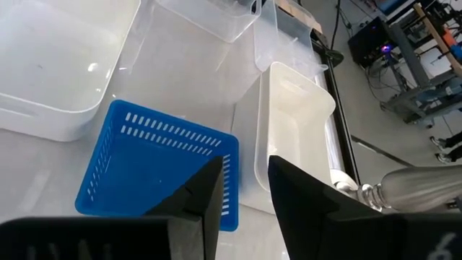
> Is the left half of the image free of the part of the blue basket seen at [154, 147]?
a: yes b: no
b: no
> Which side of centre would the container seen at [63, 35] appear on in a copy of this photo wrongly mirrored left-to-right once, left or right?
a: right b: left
a: right
